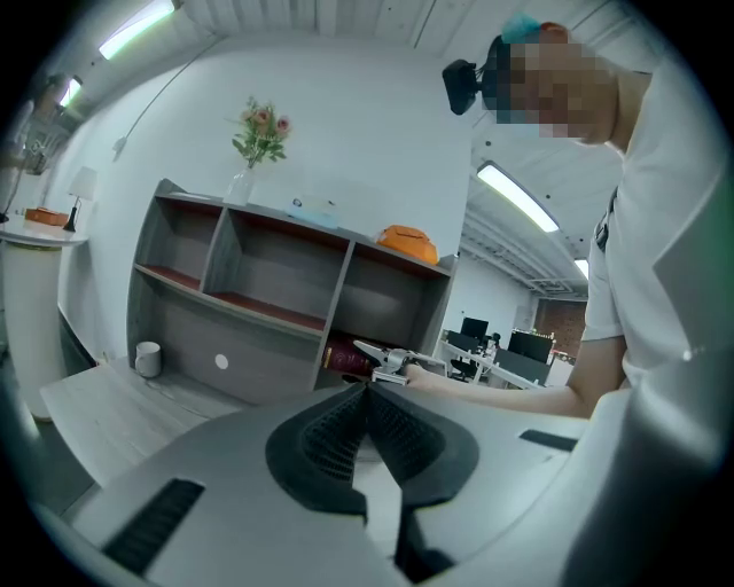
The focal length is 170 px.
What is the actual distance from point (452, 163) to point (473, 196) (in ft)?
5.829

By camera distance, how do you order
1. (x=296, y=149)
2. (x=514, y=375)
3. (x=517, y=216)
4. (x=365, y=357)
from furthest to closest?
(x=517, y=216) > (x=514, y=375) > (x=296, y=149) > (x=365, y=357)

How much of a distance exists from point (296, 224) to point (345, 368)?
327 millimetres

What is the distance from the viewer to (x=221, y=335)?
0.440 m

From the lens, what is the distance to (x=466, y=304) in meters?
2.880

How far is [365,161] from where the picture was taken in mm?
497

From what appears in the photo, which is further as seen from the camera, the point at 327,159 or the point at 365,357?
the point at 327,159

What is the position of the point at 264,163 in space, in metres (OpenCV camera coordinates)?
(-0.342, -0.435, 0.441)

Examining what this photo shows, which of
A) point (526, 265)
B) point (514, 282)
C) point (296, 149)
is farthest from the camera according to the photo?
point (514, 282)

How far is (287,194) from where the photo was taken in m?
0.462

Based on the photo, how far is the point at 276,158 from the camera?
431 millimetres

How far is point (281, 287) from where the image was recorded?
468 mm

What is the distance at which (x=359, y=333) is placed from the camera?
1.651 ft

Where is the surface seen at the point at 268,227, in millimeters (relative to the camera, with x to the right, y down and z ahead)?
(-268, -183, 416)

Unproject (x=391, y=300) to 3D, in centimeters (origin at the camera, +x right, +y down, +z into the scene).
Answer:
(7.2, 1.9, 51.6)

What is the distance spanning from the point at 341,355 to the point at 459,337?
2.621 meters

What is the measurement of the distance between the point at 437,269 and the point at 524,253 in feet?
10.811

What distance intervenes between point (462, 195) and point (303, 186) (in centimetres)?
57.0

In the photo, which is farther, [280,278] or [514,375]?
[514,375]

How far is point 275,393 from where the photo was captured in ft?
1.542

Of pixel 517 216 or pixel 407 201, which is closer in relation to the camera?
pixel 407 201

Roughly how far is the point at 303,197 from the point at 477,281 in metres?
3.361

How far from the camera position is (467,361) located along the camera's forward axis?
2.623 m
